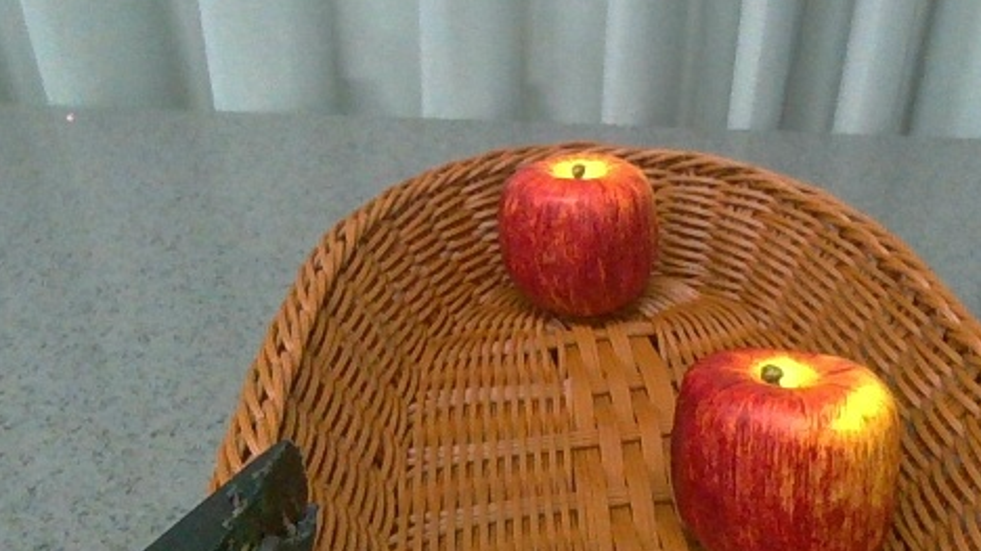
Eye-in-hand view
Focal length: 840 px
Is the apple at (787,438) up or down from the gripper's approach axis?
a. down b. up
a. down
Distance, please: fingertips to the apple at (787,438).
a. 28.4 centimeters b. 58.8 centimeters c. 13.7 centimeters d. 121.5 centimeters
c. 13.7 centimeters
